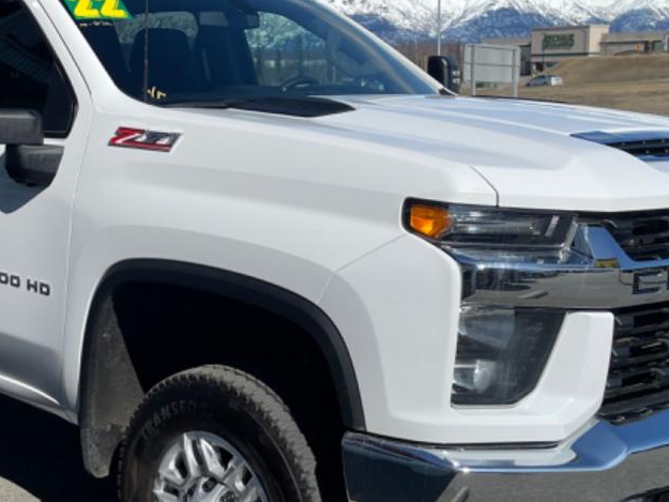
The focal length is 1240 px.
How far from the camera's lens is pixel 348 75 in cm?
479

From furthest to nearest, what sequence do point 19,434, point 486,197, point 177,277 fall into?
1. point 19,434
2. point 177,277
3. point 486,197

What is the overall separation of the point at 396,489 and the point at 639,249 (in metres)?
0.85

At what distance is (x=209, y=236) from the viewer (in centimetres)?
342

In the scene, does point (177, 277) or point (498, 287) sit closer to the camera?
point (498, 287)

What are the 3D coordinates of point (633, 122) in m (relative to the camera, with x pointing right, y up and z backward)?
(0.92, 0.40, -3.98)

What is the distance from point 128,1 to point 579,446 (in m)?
2.33

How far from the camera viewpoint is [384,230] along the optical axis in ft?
10.0

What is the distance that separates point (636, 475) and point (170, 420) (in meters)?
1.29

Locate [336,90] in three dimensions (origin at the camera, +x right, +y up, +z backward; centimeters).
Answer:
(0, 59, -459)

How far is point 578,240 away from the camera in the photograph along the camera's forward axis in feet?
10.0

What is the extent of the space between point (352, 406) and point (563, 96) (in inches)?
2457

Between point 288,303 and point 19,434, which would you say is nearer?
point 288,303

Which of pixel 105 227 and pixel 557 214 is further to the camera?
pixel 105 227

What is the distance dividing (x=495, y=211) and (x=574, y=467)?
635 mm

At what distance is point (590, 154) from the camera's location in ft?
10.7

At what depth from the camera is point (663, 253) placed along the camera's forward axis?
3.24 meters

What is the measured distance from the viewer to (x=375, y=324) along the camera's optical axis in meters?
3.06

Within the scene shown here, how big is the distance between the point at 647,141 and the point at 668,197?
0.40m

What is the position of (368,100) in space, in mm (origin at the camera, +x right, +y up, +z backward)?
(114, 518, -4296)

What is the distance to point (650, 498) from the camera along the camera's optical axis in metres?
3.27

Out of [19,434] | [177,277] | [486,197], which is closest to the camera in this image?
[486,197]

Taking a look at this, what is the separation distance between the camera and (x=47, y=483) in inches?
199
